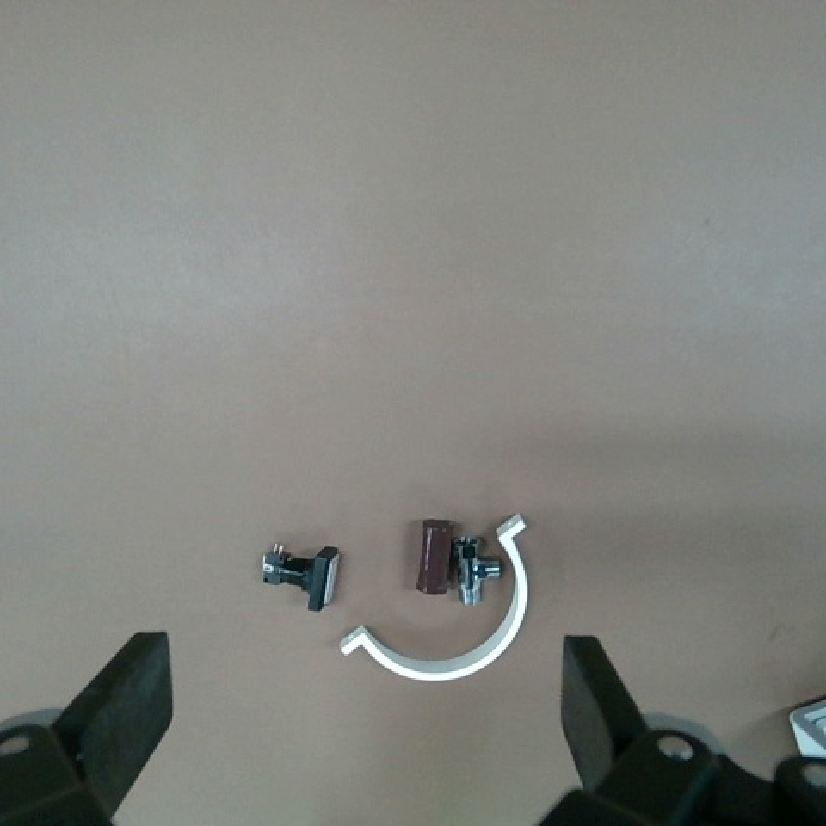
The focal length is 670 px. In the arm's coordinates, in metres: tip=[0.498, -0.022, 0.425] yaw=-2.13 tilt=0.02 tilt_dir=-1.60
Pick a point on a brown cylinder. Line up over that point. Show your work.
Brown cylinder: at (434, 560)
Spot straight below the gripper: (388, 453)
Offset right in the image ≈ 0.038 m
Offset up in the image ≈ -0.091 m
Image right, in the arm's axes = (cos(yaw), sin(yaw)) = (cos(-2.13), sin(-2.13)) = (-0.531, -0.848)
Image up, in the arm's axes = (-sin(yaw), cos(yaw)) = (0.848, -0.531)
Move = offset right × image right + offset up × image up = 0.038 × (-0.531, -0.848) + (-0.091) × (0.848, -0.531) = (-0.097, 0.016) m
Goal = tip + move = (0.498, -0.022) + (-0.097, 0.016) = (0.401, -0.006) m
Distance to move = √((-0.097)² + 0.016²) = 0.098 m
Lined up before the move (within 0.02 m)? 0.098 ≥ 0.02, so no
